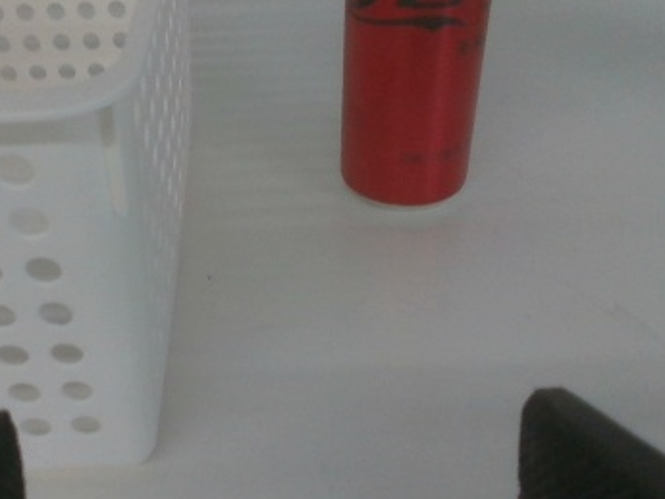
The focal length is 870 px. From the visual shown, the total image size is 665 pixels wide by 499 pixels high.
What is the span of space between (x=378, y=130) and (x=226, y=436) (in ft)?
0.459

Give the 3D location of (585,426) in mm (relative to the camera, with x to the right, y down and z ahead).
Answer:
(29, 21, 106)

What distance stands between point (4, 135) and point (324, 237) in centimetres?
20.3

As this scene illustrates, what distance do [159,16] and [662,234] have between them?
0.233 metres

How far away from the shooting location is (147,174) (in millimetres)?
226

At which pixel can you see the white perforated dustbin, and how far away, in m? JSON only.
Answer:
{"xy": [20, 278], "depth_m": 0.213}

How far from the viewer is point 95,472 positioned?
26.9 cm

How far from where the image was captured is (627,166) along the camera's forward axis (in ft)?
1.366

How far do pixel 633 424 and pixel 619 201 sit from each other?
0.437 ft

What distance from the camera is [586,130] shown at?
445 millimetres

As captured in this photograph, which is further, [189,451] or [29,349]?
[189,451]

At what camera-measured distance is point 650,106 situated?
18.25 inches

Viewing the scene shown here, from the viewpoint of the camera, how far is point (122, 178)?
0.198 m

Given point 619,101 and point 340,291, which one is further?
point 619,101

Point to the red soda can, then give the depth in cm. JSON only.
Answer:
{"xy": [421, 47], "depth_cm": 32.5}

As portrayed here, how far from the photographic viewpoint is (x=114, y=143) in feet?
0.626

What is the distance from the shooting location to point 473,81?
349mm

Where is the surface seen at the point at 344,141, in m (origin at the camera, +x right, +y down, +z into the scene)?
(0.005, -0.047, 0.379)
